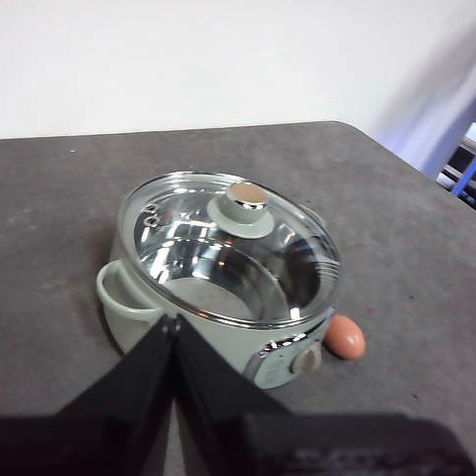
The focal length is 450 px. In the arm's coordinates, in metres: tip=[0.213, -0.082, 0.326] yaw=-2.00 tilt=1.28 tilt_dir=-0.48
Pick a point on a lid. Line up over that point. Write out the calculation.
Lid: pixel (229, 249)
Spot straight below the gripper: below the image
Gap right in the image ~ 0.118 m
Gap up in the image ~ 0.354 m
Image right, in the arm's axes = (cos(yaw), sin(yaw)) = (cos(-2.00), sin(-2.00)) = (-0.416, -0.909)
Image up, in the arm's axes = (-sin(yaw), cos(yaw)) = (0.909, -0.416)
Move = gap right * image right + gap up * image up = 0.118 * (-0.416, -0.909) + 0.354 * (0.909, -0.416) = (0.273, -0.255) m
Target = tip + move = (0.213, -0.082) + (0.273, -0.255) = (0.486, -0.337) m
Distance to move = sqrt(0.273**2 + (-0.255)**2) = 0.374 m
Already lined up (within 0.02 m)? 0.374 >= 0.02, so no
